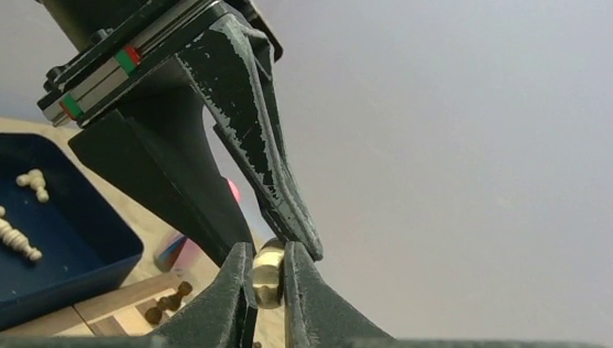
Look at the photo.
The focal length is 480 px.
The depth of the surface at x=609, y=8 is 61.5cm.
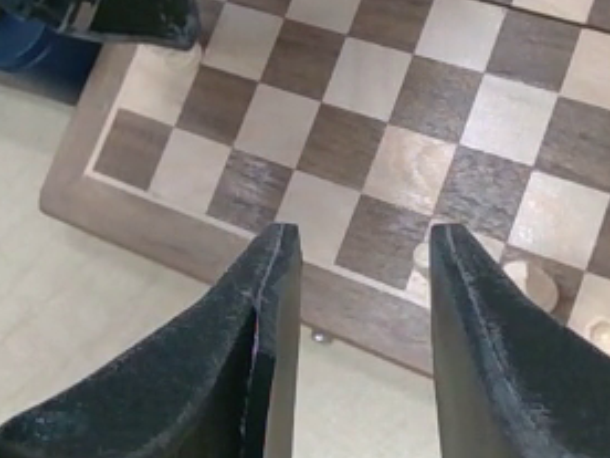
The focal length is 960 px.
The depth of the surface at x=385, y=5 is 38.9cm.
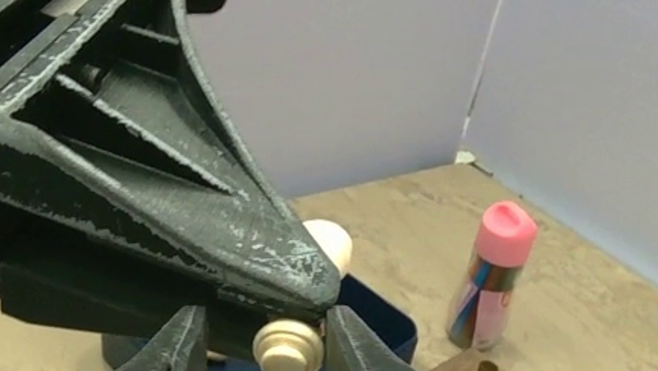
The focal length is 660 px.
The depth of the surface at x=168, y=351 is 10.6cm.
